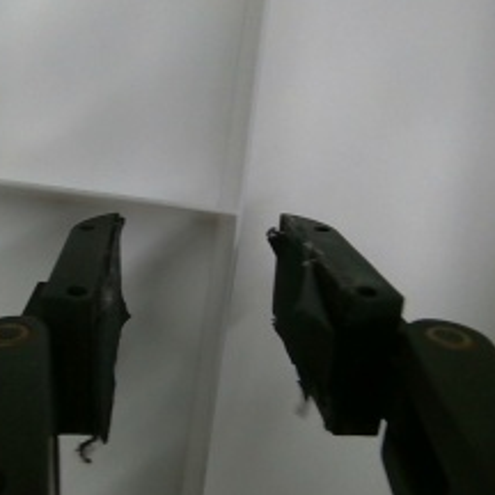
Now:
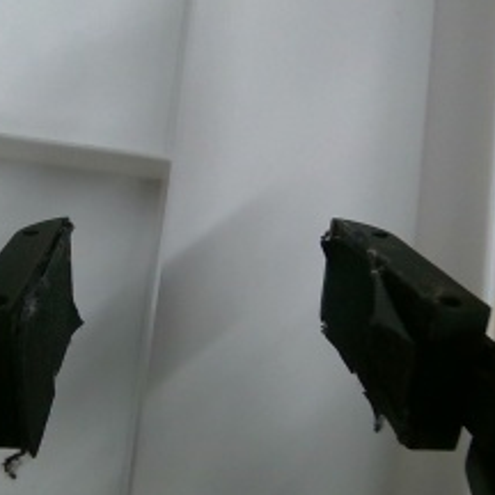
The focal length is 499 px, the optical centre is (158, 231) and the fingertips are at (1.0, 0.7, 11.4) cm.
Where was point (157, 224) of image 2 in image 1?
[218, 264]
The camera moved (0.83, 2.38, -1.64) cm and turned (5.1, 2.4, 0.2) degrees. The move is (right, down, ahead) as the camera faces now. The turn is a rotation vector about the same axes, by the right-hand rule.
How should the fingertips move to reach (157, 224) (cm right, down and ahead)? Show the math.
In image 1: (218, 264)
Lens distortion: small
With the camera's turn undone = (218, 264) rotated by (-5.1, -2.4, -0.2) degrees = (198, 309)
Disparity in y = 309 − 224 = 85 px
Pixels from centre = 309 − 231 = 78 px
Depth = (focal length × move down − pixels from centre × move ahead) / disparity = (499 × 2.38 − 78 × (-1.64)) / 85 = (1187.62 − (-127.92)) / 85 = 1315.54 / 85 = 15.5 cm
Right of the camera = (x − centre x) × depth / focal length = (157 − 158) × 15.5 / 499 = 0.0 cm
Down from the camera = (y − centre y) × depth / focal length = (224 − 231) × 15.5 / 499 = -0.2 cm
From the fingertips = (right, down, depth) − fingertips = (0.0, -0.2, 15.5) − (1.0, 0.7, 11.4) = (-1.0, -0.9, 4.1) cm
Would the fingertips close on that exact spot? no
